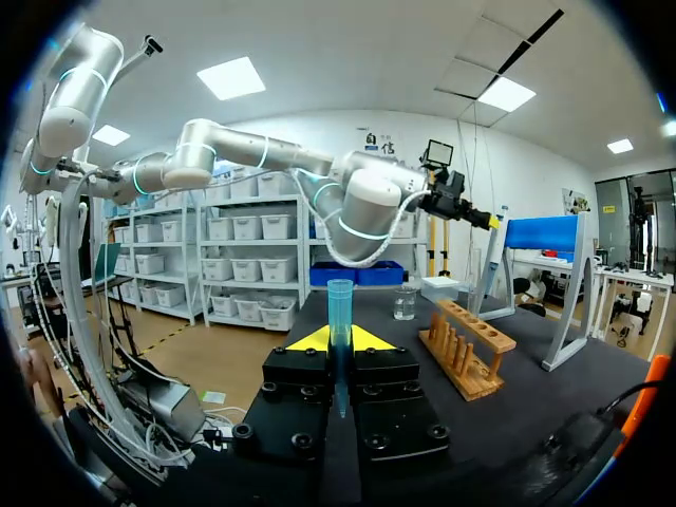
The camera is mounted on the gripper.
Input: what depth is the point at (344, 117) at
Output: 2.50m
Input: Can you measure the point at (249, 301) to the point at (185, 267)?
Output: 0.87m
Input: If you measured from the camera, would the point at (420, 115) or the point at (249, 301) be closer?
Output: the point at (249, 301)
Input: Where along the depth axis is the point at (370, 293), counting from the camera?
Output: 0.88m
